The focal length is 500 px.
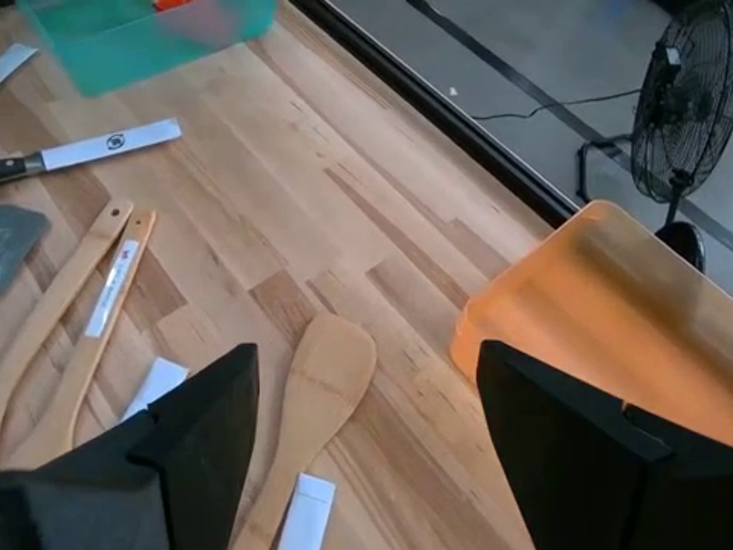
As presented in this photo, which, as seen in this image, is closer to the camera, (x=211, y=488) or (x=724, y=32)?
(x=211, y=488)

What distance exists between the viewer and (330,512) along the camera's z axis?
33.4 cm

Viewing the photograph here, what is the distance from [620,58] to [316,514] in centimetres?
242.3

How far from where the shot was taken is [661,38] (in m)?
1.460

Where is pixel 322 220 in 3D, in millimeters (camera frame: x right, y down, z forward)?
(-41, -50, 455)

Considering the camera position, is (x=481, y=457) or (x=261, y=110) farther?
(x=261, y=110)

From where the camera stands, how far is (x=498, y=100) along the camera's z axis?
1.927 m

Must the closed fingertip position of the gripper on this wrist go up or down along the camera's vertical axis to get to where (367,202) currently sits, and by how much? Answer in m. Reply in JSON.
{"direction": "up", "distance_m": 0.087}

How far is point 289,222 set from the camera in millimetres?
449

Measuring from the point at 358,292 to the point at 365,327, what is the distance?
0.108 feet

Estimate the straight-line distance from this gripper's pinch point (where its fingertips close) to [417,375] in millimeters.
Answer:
293

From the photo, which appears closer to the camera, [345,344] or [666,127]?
[345,344]

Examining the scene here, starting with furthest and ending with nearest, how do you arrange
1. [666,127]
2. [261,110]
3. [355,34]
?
[666,127], [355,34], [261,110]

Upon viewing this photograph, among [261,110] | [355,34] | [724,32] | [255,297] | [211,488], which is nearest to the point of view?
[211,488]

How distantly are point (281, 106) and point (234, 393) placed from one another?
0.488 metres

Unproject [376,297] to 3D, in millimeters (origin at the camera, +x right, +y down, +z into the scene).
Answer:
(8, 19, 424)

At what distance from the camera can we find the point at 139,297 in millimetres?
388

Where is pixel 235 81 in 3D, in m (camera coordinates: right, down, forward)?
(-0.143, -0.211, 0.530)

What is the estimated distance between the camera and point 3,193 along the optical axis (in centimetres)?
41.5

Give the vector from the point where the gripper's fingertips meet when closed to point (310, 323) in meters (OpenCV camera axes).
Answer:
(-0.048, 0.021, 0.292)

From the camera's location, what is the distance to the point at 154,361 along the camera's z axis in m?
0.364

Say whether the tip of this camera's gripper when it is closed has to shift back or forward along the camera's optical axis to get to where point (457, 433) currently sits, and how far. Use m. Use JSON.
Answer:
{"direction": "forward", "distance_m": 0.267}

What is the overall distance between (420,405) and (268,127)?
0.314 meters

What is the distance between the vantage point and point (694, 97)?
137.0cm

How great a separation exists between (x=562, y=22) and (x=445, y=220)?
2240 mm

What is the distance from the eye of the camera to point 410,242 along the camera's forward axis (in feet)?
1.505

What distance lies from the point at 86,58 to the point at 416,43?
70.94 inches
